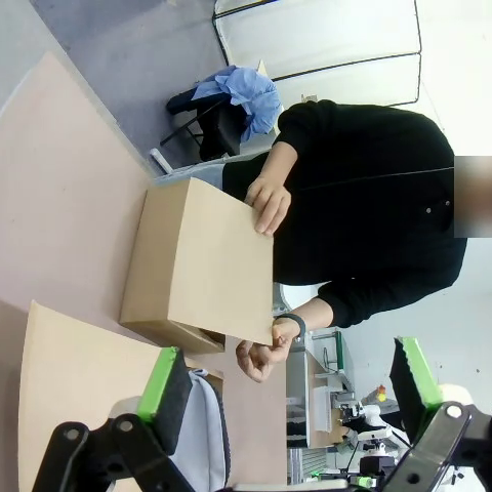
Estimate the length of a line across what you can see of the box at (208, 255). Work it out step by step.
Physical size ~ 27.9 cm
Edges: (192, 351), (219, 191)
Size in the image = sqrt((219 - 192)**2 + (351 - 191)**2) = 162 px
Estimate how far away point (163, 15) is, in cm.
203.8
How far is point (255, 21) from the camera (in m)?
2.758
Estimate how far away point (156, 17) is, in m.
1.944
